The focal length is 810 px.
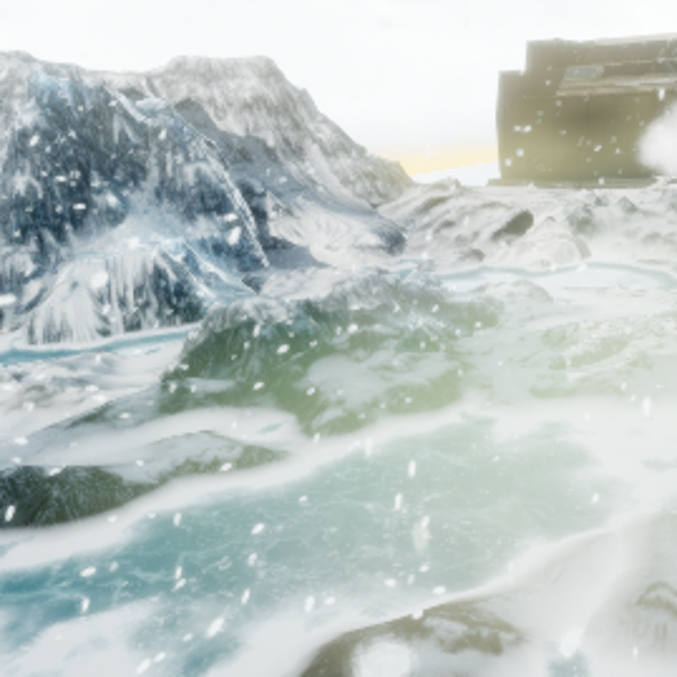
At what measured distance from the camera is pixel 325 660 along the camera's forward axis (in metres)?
6.09

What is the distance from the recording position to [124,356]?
14.7 m

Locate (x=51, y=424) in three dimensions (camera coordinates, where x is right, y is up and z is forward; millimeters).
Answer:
(-3538, -983, 11948)

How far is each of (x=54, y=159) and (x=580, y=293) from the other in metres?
13.0

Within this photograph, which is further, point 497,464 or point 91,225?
point 91,225

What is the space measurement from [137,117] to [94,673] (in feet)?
61.5

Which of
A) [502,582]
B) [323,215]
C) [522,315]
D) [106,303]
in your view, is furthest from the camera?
[323,215]

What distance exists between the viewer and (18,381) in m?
13.5

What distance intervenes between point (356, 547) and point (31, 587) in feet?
9.52

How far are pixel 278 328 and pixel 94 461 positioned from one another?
298cm

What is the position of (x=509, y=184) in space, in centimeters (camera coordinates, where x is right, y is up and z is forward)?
(563, 506, 2561)

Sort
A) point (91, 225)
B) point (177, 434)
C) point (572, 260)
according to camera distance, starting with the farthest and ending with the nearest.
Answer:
point (91, 225), point (572, 260), point (177, 434)

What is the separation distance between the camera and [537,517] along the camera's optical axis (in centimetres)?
812

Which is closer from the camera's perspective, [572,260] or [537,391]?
[537,391]

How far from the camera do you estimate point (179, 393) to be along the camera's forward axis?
11842mm

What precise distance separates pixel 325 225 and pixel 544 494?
14573 mm

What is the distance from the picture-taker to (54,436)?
11.3 meters

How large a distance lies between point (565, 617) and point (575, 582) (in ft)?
1.23

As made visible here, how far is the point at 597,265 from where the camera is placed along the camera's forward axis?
1771cm

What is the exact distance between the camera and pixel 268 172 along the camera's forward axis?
79.5 feet

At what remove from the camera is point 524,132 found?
25.4 meters

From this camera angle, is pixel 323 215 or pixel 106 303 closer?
pixel 106 303

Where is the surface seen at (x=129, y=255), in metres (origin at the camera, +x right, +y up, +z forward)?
(-3.87, 1.76, 17.03)
